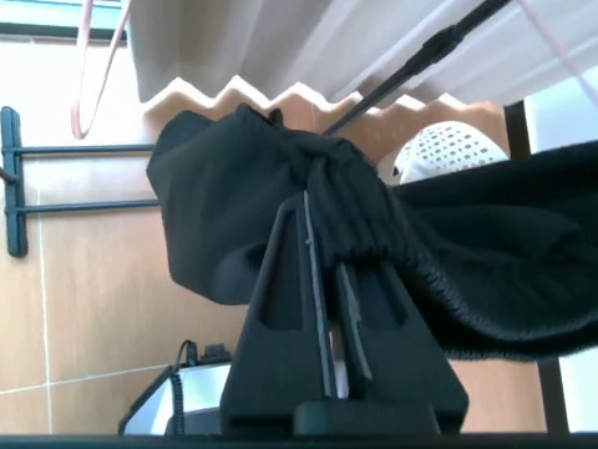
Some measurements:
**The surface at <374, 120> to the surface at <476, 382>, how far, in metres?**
1.029 meters.

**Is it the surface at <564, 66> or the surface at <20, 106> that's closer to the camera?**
The surface at <20, 106>.

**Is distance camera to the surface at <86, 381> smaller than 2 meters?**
Yes.

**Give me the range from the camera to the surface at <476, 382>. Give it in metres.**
1.505 meters.

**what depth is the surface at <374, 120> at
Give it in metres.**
1.472 meters.

